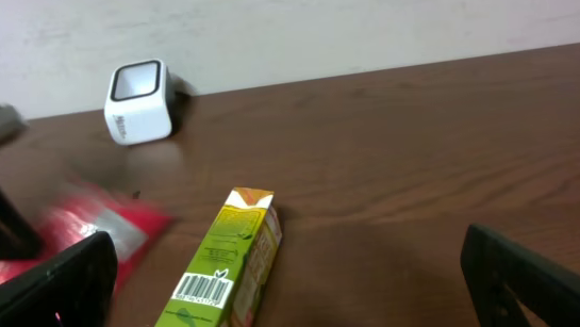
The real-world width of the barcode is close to 0.7 inches.
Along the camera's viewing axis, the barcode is 8.6 inches out.
